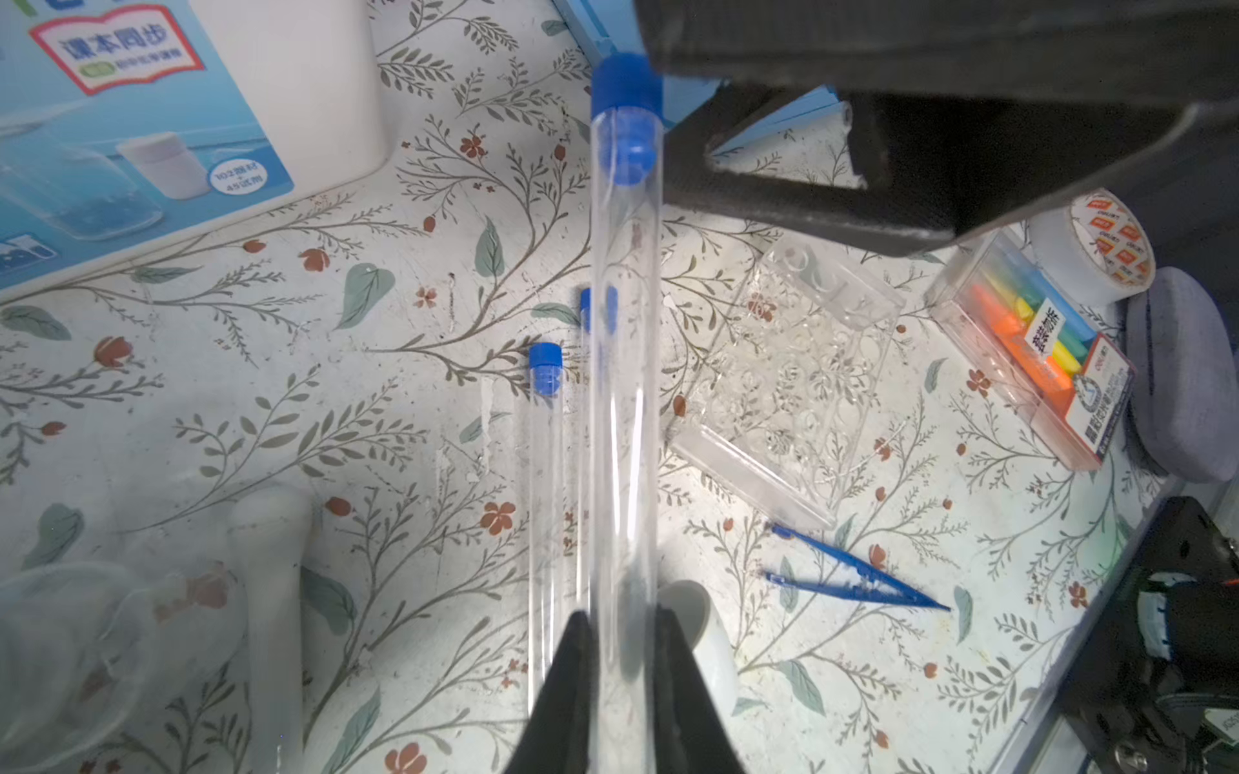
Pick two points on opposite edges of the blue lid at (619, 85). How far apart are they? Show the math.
Physical size ~ 1.4 cm
Edges: (592, 85), (662, 85)
Size in the image = 662 - 592 = 70 px
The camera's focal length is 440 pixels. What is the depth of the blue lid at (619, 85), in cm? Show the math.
Distance = focal length * physical size / size in the image = 440 * 1.4 / 70 = 8.8 cm
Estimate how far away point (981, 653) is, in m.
0.236
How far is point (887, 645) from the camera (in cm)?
22.3
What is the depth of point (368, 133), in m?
0.191
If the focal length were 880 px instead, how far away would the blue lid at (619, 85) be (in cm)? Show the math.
Distance = focal length * physical size / size in the image = 880 * 1.4 / 70 = 17.6 cm
